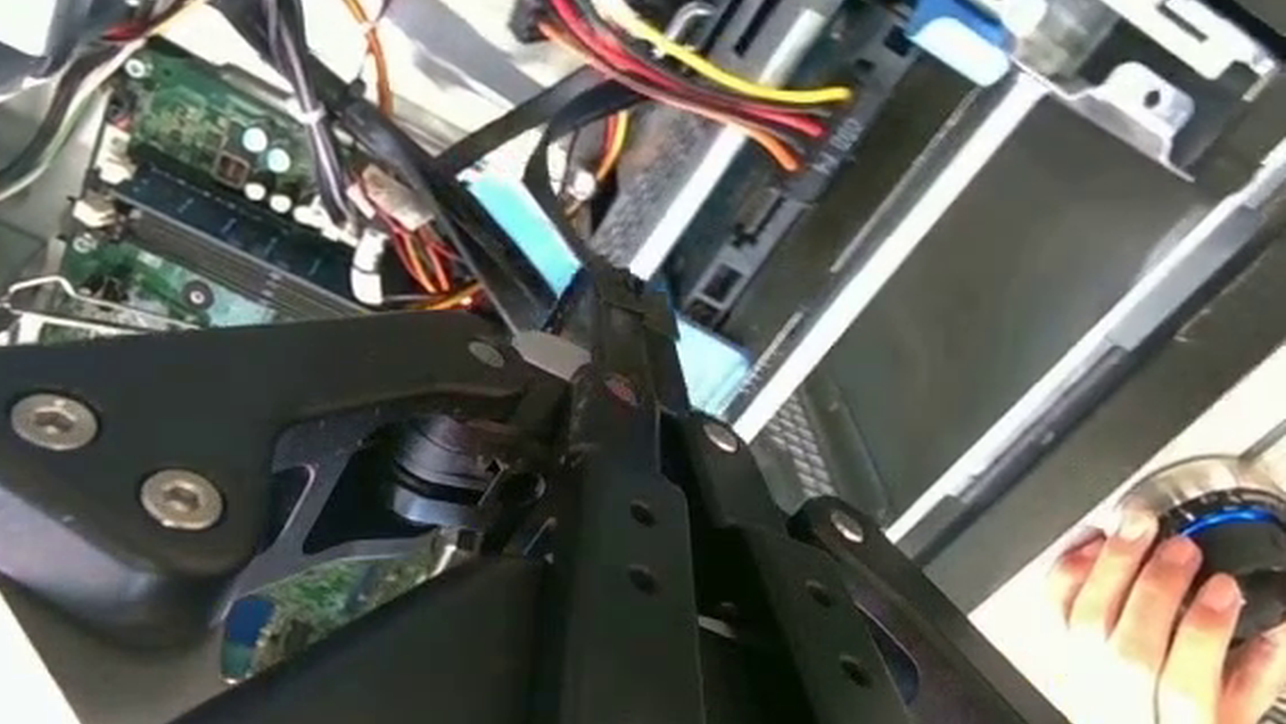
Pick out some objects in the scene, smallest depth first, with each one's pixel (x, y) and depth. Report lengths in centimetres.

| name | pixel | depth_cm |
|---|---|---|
| green circuit board | [210, 121] | 30.4 |
| green circuit board | [110, 272] | 33.2 |
| green circuit board | [306, 606] | 42.9 |

